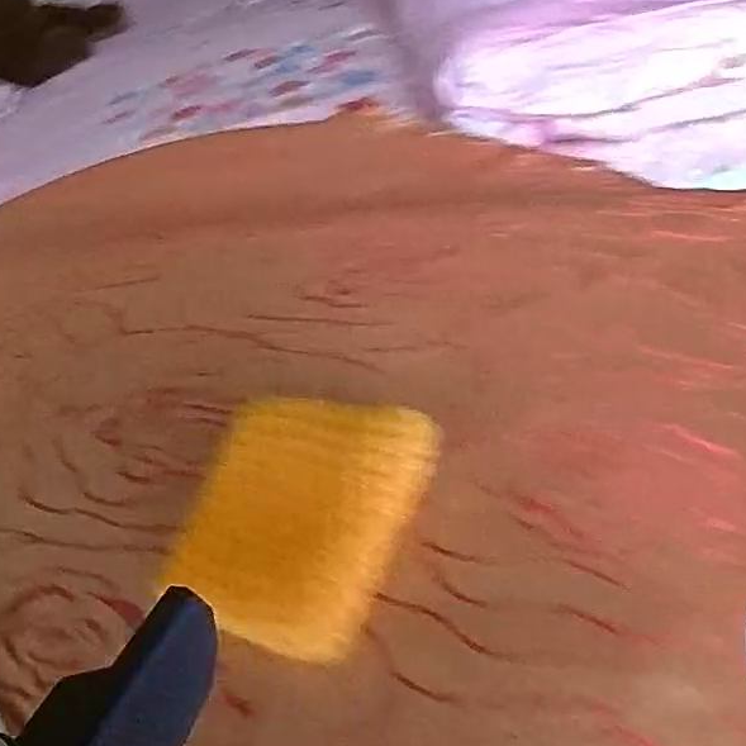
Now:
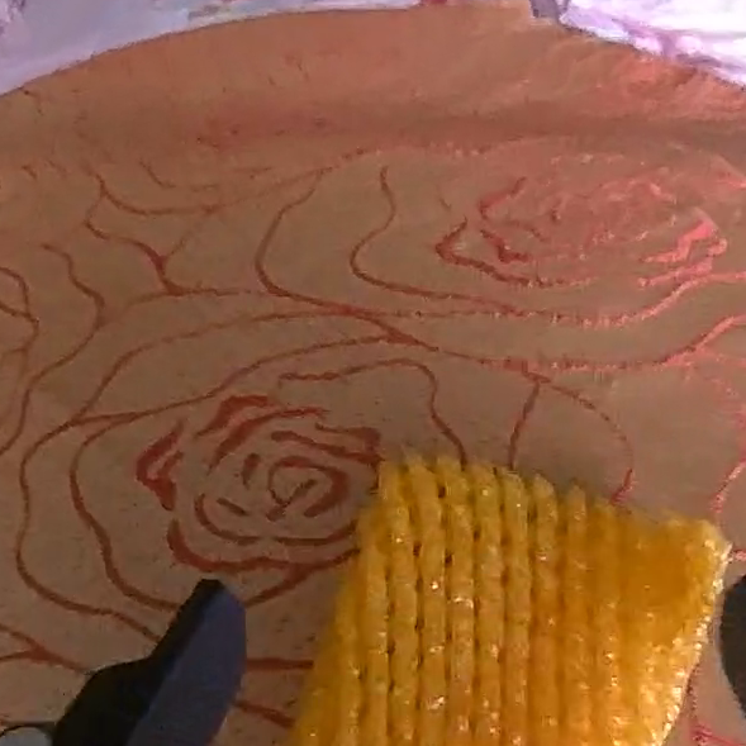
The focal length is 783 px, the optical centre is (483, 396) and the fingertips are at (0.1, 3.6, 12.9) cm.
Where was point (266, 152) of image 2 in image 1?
[193, 239]
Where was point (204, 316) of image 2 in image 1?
[145, 345]
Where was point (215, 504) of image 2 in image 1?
[146, 448]
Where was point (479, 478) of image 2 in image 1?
[285, 399]
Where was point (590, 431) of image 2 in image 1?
[375, 383]
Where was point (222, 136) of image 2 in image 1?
[162, 230]
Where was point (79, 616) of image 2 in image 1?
[64, 516]
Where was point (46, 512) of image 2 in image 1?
[42, 465]
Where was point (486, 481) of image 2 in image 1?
[289, 401]
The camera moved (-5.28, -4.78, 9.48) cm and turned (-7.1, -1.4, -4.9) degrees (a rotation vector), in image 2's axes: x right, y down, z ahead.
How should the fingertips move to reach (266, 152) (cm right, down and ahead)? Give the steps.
In image 1: (193, 239)
Lens distortion: too large to triangulate
Depth ~ 26.6 cm
Right of the camera ~ -7.9 cm
Down from the camera ~ -8.8 cm
Offset = (right, down, depth) - fingertips = (-7.9, -8.8, 26.6) - (0.1, 3.6, 12.9) = (-8.0, -12.4, 13.7) cm
Between the fingers? no
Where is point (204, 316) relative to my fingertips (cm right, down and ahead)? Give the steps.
In image 1: (145, 345)
Lens distortion: large, but it mostly cancels out here
Without the rotation = (145, 345) rotated by (7.1, 1.4, 4.9) degrees = (171, 219)
Shift in y = 219 - 316 = -97 px
Pixels from centre = 219 - 396 = -177 px
Depth = (focal length * move down - pixels from centre * move ahead) / shift = (783 * (-4.78) - (-177) * 9.48) / (-97) = (-3742.74 - (-1677.96)) / (-97) = -2064.78 / (-97) = 21.3 cm
Right of the camera ~ -7.9 cm
Down from the camera ~ -2.3 cm
Offset = (right, down, depth) - fingertips = (-7.9, -2.3, 21.3) - (0.1, 3.6, 12.9) = (-8.0, -5.9, 8.4) cm
Between the fingers? no
